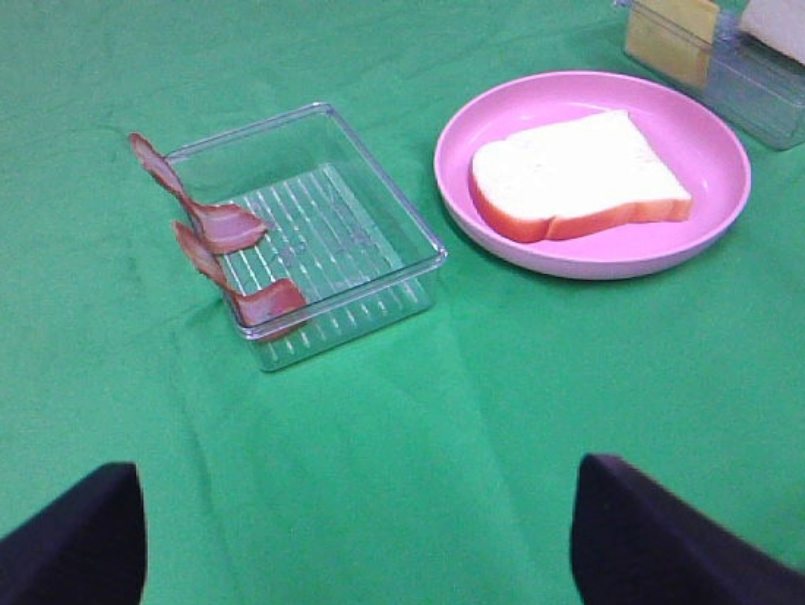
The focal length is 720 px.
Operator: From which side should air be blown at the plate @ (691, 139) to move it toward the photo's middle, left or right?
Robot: Right
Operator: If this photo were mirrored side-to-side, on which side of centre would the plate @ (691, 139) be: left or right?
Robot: Left
